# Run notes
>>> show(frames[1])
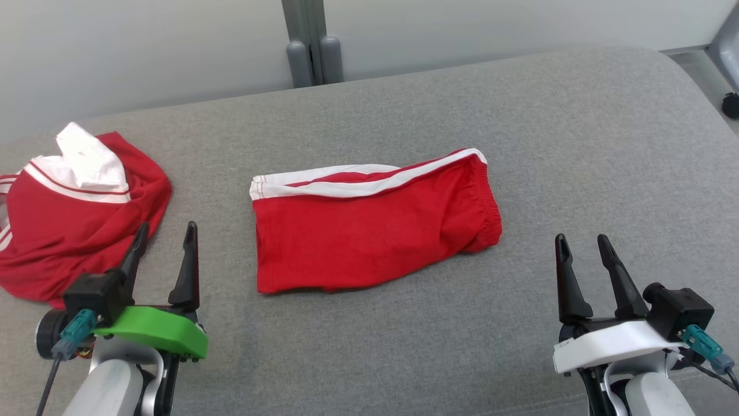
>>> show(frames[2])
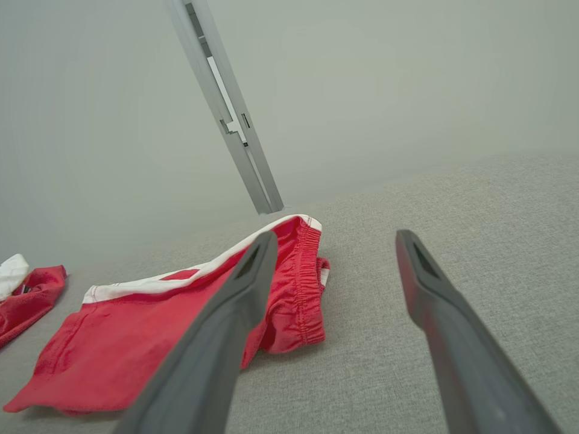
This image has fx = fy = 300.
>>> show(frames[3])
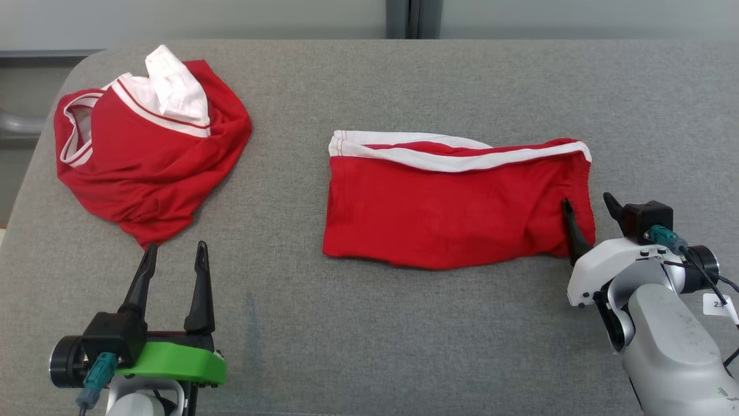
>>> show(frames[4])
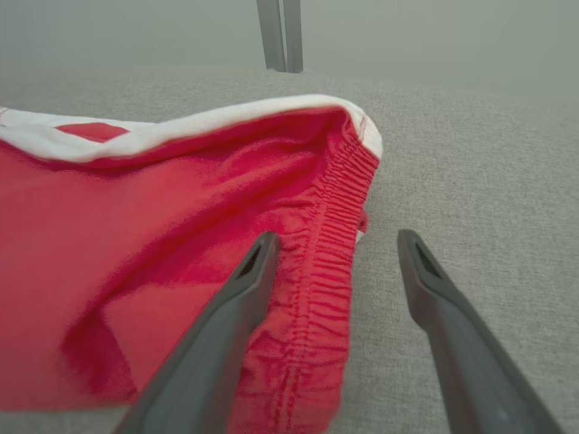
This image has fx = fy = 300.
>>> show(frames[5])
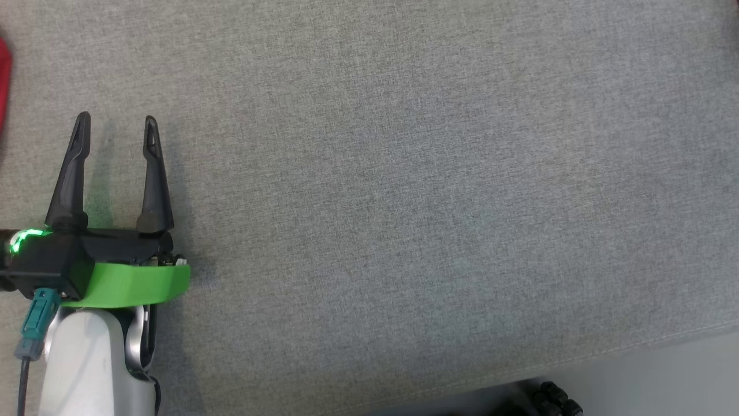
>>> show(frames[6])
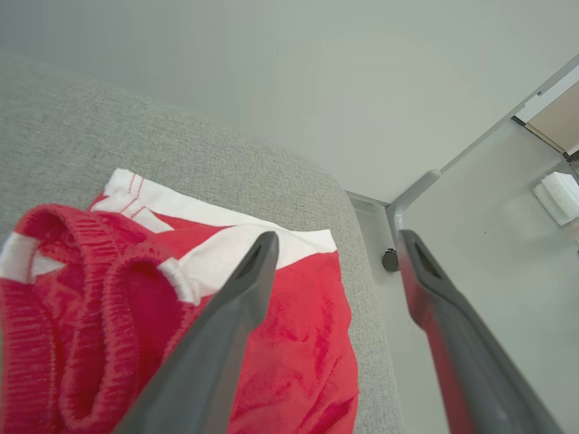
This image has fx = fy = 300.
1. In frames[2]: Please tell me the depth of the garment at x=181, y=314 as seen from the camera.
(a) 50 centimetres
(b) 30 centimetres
(b)
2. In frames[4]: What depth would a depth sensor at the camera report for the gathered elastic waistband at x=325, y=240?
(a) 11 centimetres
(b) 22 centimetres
(a)
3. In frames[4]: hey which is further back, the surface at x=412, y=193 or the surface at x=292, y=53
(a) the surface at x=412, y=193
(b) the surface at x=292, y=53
(b)
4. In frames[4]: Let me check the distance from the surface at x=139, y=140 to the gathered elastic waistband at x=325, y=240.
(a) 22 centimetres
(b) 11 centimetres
(b)
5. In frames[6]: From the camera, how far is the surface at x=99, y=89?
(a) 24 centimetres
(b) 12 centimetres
(a)
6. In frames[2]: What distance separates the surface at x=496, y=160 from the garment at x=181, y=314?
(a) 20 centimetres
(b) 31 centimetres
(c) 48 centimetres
(c)
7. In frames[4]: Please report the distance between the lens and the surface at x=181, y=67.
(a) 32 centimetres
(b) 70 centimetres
(a)
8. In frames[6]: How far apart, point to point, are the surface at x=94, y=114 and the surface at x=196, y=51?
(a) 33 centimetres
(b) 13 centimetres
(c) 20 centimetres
(a)
